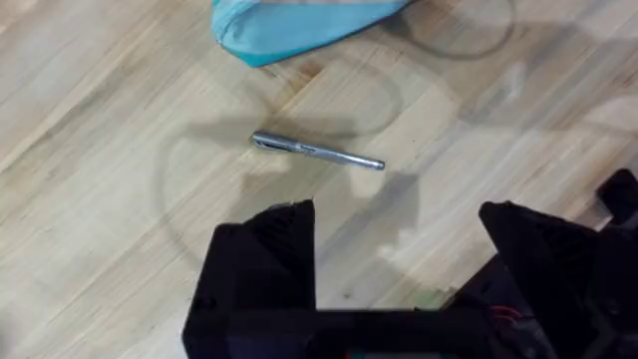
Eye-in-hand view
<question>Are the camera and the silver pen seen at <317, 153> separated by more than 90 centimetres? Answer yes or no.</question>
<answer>No</answer>
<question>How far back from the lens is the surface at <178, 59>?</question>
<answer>The surface at <178, 59> sits about 36.4 centimetres away.</answer>
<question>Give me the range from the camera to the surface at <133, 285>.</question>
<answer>I'd say 37.6 centimetres.</answer>
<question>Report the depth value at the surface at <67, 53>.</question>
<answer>Somewhere near 35.2 centimetres.</answer>
